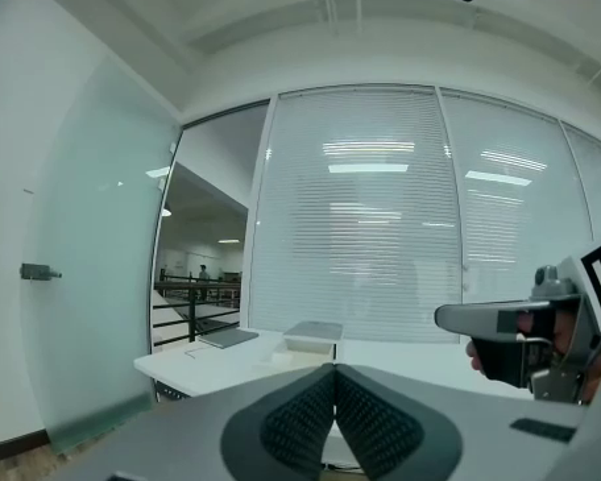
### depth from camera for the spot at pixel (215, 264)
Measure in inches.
It's roughly 149.7 in from the lens.

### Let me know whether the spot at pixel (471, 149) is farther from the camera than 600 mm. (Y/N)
Y

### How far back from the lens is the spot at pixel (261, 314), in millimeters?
Maybe 984 mm.

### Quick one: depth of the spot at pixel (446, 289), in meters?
0.738 m or so.

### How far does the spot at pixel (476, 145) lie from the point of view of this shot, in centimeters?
Its depth is about 82.6 cm.

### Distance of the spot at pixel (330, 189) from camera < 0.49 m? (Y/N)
N

